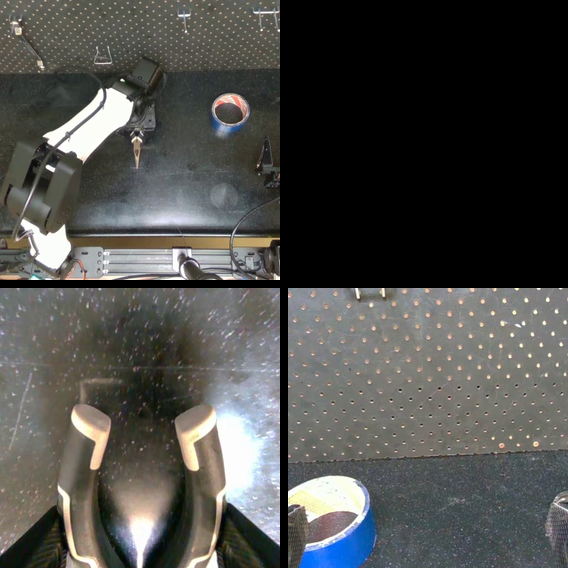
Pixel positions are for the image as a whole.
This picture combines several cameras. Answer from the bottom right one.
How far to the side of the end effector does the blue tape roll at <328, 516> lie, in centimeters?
It comes to 11.6 centimeters left.

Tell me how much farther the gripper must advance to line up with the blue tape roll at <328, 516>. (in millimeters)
Approx. 132 millimeters.

